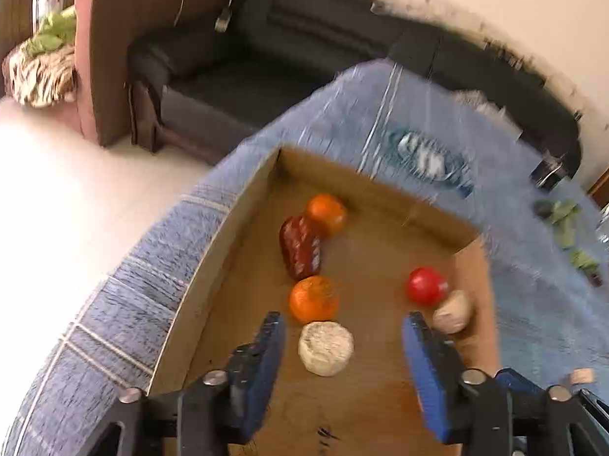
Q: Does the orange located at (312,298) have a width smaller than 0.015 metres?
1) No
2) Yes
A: 1
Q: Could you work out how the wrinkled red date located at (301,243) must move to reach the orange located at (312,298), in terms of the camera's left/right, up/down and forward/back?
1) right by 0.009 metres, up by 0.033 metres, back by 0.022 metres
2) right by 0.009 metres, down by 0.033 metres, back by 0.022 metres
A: 2
